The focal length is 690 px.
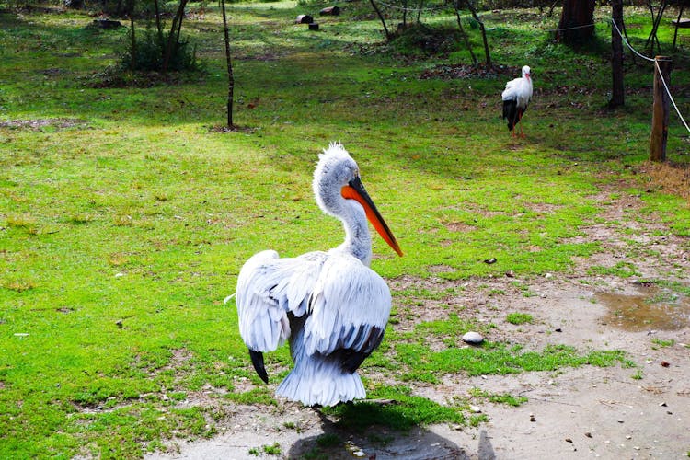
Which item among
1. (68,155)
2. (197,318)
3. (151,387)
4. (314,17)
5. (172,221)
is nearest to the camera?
(151,387)

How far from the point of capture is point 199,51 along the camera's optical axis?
24203 millimetres

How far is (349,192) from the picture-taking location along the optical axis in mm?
6055

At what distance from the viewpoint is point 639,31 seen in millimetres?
22422

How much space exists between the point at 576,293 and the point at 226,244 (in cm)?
408

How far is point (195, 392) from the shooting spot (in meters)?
5.37

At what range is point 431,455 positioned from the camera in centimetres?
461

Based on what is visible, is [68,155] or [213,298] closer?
[213,298]

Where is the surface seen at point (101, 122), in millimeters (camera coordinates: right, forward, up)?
(-5093, 14477, 2243)

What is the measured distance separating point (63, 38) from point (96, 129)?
14.5 m

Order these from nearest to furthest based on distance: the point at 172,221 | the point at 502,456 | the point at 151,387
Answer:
the point at 502,456, the point at 151,387, the point at 172,221

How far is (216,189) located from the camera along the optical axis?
1043 cm

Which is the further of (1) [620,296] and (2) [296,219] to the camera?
(2) [296,219]

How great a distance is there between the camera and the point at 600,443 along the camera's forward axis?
4.71m

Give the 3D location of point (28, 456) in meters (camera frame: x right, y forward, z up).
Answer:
(-2.07, 4.53, -1.49)

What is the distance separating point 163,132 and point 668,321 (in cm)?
1011

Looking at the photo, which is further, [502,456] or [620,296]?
[620,296]

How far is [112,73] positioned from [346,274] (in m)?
16.4

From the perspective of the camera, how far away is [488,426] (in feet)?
16.2

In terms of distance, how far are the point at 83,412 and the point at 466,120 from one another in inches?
462

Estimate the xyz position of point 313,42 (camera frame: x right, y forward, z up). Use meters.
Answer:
(-1.18, 25.61, 6.93)

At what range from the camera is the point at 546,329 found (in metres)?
6.45

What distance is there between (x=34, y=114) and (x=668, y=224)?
12703mm
